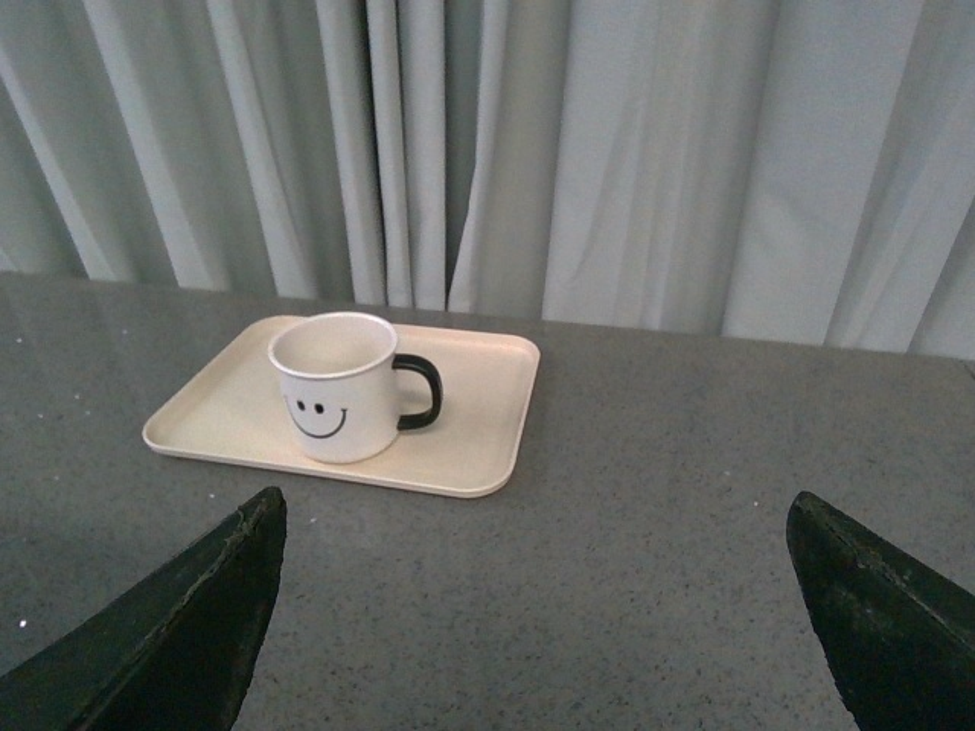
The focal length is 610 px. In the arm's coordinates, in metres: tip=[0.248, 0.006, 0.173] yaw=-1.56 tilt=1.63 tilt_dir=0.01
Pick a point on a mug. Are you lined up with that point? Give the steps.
Mug: at (337, 358)
Going straight down, the gripper lands: below the picture
Error right in the picture ~ -0.134 m
Error up in the picture ~ 0.366 m
Picture right, in the arm's axes = (cos(yaw), sin(yaw)) = (cos(-1.56), sin(-1.56)) = (0.011, -1.000)
Picture up, in the arm's axes = (-sin(yaw), cos(yaw)) = (1.000, 0.011)
Move = error right * picture right + error up * picture up = -0.134 * (0.011, -1.000) + 0.366 * (1.000, 0.011) = (0.365, 0.138) m
Target = tip + move = (0.248, 0.006) + (0.365, 0.138) = (0.613, 0.144) m
Distance to move = sqrt(0.365**2 + 0.138**2) = 0.390 m
Lined up (within 0.02 m)? 0.390 >= 0.02, so no
